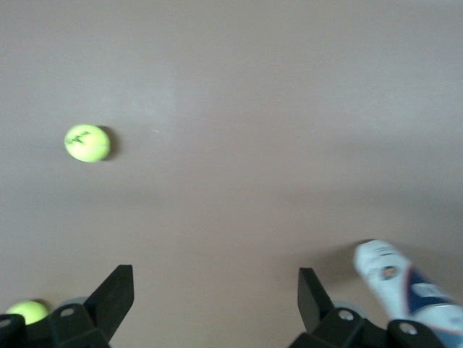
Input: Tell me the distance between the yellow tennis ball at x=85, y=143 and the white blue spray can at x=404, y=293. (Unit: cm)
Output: about 55.6cm
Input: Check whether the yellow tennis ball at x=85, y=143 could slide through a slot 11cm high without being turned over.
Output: yes
